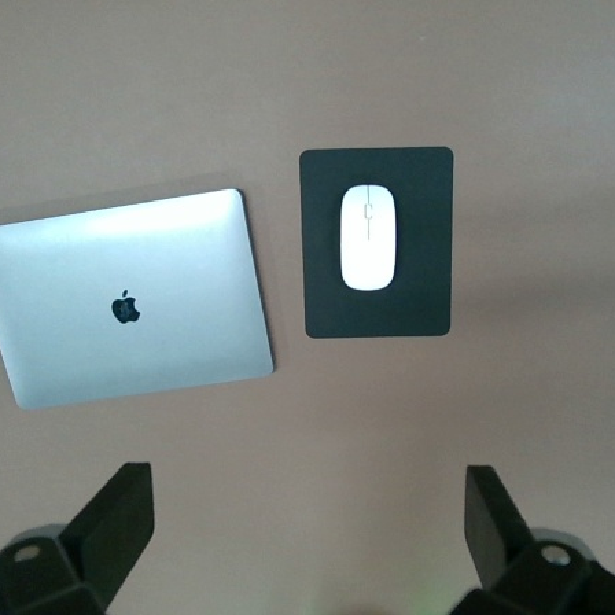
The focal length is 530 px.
Need the vertical delta between the gripper's pointing axis and the smooth white mouse in tool coordinates.
Answer:
Up by 12 centimeters.
In gripper-forward terms, how far away is the smooth white mouse from the tips?
Answer:
41 centimeters.
From the jaws, how far left or right is the smooth white mouse?
Answer:
Right by 4 centimeters.
